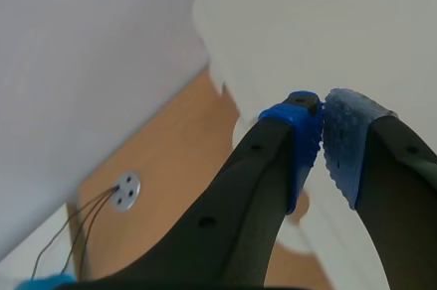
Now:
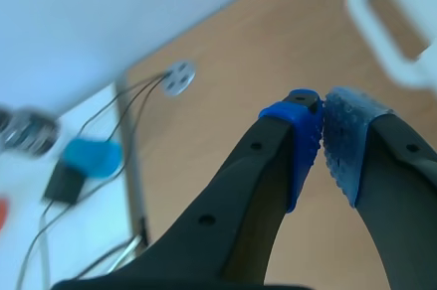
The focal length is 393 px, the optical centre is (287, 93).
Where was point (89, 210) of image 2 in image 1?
out of view
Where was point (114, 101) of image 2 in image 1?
[67, 224]
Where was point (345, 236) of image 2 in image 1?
out of view
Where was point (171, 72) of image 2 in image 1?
[119, 184]
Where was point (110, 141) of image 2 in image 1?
[65, 272]
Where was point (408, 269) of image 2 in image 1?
on the gripper
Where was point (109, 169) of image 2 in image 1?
out of view
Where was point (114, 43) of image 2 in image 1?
[58, 163]
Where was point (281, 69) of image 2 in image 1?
hidden
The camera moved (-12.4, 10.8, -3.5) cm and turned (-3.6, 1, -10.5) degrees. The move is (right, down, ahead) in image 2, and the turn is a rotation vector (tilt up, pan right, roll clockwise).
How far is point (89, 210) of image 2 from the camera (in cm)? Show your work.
Same point in image 1: out of view, so can't triangulate
Depth by eye ~ 68.1 cm
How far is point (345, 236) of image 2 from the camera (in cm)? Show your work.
Same point in image 1: out of view, so can't triangulate
Depth by eye ~ 50.3 cm
